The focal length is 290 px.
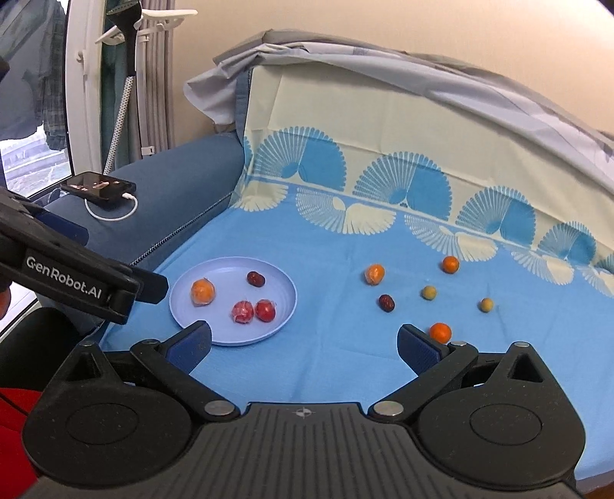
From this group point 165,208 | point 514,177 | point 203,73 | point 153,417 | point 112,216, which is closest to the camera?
point 153,417

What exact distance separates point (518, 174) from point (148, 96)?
1.278 metres

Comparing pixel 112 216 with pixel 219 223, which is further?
pixel 219 223

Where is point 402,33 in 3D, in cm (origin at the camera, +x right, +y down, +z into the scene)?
(30.5, -70.4, 65.8)

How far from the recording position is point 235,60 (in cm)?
69.1

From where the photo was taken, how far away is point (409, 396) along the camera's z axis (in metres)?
0.062

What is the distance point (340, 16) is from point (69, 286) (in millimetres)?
1016

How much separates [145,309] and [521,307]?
71.3cm

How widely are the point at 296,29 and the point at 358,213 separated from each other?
2.000 feet

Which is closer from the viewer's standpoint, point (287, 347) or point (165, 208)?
point (287, 347)

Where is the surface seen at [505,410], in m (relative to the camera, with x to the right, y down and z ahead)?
(0.047, 0.036, 0.048)

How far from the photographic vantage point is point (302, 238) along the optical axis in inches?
25.41

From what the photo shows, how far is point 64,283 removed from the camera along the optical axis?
0.264ft

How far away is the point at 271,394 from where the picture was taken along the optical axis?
32.3 cm

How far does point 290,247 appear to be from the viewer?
60.9 centimetres

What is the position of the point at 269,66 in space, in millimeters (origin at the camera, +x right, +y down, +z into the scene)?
(-105, -559, 705)

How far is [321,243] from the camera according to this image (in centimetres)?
63.3

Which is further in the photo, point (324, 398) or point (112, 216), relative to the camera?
point (112, 216)

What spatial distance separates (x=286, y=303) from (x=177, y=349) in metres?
0.357

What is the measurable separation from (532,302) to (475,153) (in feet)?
1.383

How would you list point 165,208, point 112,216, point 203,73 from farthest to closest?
point 203,73 > point 165,208 > point 112,216

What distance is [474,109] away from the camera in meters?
0.594

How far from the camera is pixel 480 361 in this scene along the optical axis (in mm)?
78
